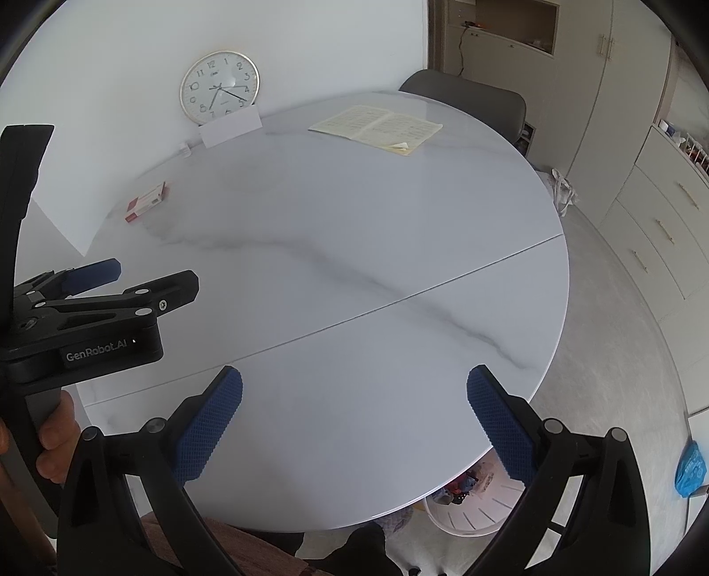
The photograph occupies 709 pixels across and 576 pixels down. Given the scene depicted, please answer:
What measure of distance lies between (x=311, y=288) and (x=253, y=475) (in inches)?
10.51

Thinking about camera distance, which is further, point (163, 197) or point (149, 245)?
point (163, 197)

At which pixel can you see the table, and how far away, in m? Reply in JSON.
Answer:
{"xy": [399, 266], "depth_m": 0.393}

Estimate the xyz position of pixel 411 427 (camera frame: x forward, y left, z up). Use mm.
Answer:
(280, -66, -154)

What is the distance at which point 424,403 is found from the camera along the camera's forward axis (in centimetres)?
29.3

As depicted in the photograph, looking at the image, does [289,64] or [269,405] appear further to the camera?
[289,64]

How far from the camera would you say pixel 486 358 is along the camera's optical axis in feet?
1.019

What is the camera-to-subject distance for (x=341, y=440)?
0.280 metres

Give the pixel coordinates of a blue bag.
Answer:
(691,469)

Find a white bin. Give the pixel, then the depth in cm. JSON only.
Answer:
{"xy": [469, 509], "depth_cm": 45.5}

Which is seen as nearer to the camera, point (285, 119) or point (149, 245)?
point (149, 245)

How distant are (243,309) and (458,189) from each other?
0.436 metres

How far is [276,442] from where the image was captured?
0.929ft

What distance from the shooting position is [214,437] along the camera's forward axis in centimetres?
8.3

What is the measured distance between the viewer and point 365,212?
17.85 inches

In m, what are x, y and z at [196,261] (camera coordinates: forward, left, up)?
(0.439, 0.285, 0.056)

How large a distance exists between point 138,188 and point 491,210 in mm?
1001

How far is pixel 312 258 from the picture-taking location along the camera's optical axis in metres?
0.413

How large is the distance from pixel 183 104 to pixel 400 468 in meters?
1.017

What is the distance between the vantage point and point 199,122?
63.3cm
